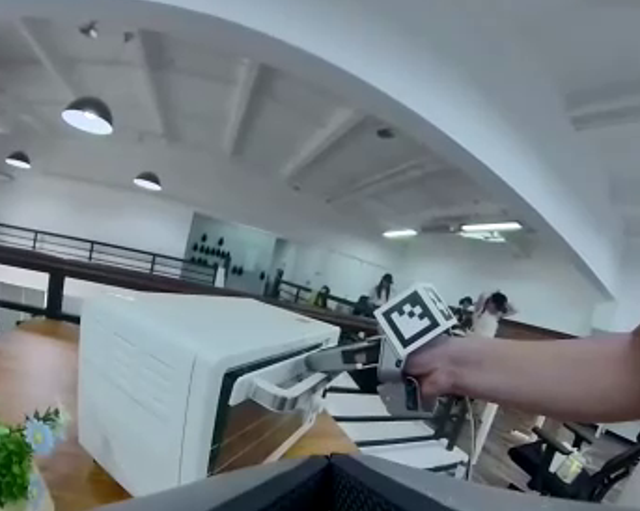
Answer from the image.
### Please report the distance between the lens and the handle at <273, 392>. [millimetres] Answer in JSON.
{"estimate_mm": 276}

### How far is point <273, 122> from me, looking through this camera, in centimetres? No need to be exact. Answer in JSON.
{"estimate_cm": 443}

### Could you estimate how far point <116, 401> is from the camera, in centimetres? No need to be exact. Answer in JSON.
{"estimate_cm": 28}

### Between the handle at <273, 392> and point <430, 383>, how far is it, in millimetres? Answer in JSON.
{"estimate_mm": 187}

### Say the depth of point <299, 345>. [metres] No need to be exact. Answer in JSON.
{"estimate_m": 0.42}

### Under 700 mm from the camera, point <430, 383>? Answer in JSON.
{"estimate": true}

